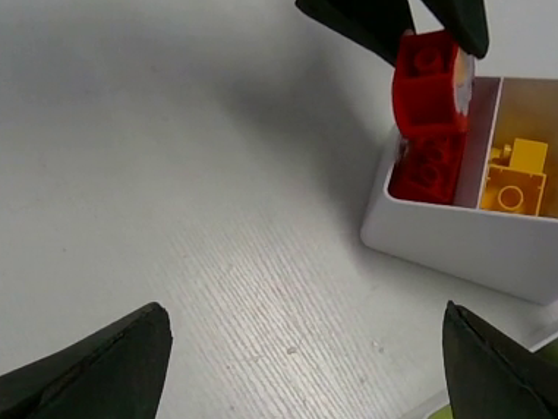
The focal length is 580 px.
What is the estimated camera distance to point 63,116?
0.401 metres

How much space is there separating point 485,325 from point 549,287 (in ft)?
0.841

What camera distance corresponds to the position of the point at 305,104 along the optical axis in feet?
1.389

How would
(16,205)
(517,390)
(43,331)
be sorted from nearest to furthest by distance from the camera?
1. (517,390)
2. (43,331)
3. (16,205)

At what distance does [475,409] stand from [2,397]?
0.087 meters

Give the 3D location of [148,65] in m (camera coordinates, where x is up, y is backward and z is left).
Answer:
(0.102, -0.425, 0.091)

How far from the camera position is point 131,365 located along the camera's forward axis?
0.122 m

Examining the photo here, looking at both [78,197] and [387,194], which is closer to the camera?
[387,194]

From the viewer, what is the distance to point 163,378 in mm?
144

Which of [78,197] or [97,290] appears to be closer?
[97,290]

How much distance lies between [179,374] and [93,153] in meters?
0.158

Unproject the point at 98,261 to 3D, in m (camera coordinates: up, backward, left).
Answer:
(-0.032, -0.361, 0.110)

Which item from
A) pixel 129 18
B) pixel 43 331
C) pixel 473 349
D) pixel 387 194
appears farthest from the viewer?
pixel 129 18

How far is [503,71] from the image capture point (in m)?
0.455

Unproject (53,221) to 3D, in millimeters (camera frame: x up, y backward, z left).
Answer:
(-8, -369, 139)

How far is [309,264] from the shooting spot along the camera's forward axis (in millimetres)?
371

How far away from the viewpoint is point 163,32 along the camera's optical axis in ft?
1.438

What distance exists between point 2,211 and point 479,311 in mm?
310

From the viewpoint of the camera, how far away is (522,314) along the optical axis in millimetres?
368

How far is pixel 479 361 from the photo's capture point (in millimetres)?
110

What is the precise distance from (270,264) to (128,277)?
87mm

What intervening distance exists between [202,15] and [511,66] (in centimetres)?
24.7

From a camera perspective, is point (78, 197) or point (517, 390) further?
point (78, 197)
